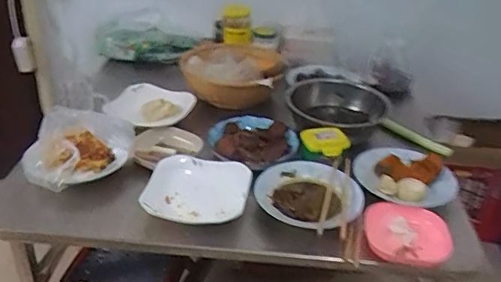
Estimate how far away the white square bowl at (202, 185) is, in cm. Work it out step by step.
Edges: (145, 186), (247, 199)
Physical size ~ 20.3 cm
Size in pixels = sqrt((247 - 145)**2 + (199 - 186)**2) = 103 px
Focal length ~ 500 px
Depth = focal length * physical size / size in pixels = 500 * 20.3 / 103 = 98.5 cm
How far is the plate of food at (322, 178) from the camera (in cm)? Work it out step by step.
Edges: (254, 184), (364, 206)
Physical size ~ 21.9 cm
Size in pixels = sqrt((364 - 254)**2 + (206 - 184)**2) = 112 px
Depth = focal length * physical size / size in pixels = 500 * 21.9 / 112 = 97.8 cm
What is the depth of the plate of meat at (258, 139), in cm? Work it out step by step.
Edges: (209, 130), (295, 154)
Physical size ~ 20.3 cm
Size in pixels = sqrt((295 - 209)**2 + (154 - 130)**2) = 89 px
Depth = focal length * physical size / size in pixels = 500 * 20.3 / 89 = 114.0 cm
